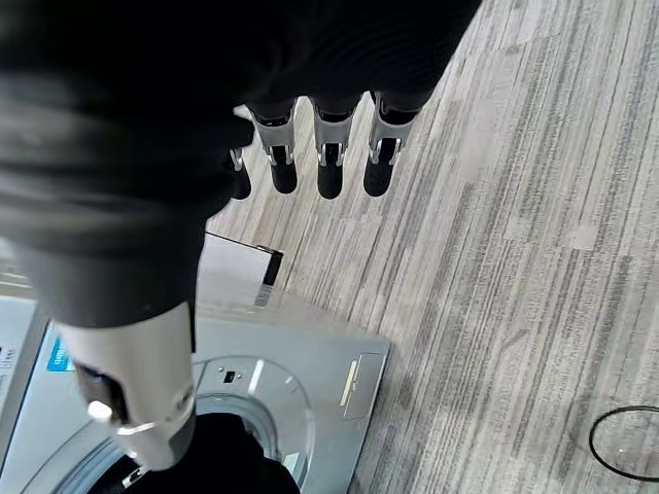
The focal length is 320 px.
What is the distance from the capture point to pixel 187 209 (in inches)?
2.67

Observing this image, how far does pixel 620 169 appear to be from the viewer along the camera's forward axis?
54.4 centimetres

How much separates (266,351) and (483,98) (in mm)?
751

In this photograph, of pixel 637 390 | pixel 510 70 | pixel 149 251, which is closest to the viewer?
pixel 149 251

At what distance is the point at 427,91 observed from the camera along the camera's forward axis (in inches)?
4.02

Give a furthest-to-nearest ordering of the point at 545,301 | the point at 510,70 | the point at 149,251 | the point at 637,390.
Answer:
the point at 510,70
the point at 545,301
the point at 637,390
the point at 149,251

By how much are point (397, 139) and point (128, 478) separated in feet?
1.711

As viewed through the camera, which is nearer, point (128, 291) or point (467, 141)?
point (128, 291)

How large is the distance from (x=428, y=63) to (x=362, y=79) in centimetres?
1.8

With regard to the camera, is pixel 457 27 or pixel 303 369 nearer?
pixel 457 27

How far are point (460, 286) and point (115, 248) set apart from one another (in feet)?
2.336

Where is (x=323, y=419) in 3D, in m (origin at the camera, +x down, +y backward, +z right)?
(0.306, -0.631, 0.020)

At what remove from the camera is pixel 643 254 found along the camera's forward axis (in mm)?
495

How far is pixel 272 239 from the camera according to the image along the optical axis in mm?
1243

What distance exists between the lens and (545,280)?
1.904 ft

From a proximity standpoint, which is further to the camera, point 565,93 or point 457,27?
point 565,93

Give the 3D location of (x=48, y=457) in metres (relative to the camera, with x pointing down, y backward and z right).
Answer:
(0.223, -0.366, -0.301)

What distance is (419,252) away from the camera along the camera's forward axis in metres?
0.772

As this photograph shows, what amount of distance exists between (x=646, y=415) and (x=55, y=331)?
30.07 inches

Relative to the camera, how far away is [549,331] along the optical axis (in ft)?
1.821

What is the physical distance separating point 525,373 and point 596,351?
0.108 metres

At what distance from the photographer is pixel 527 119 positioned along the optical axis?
2.228 ft

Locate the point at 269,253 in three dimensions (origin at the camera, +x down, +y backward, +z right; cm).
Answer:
(-2.7, -106.6, -14.6)
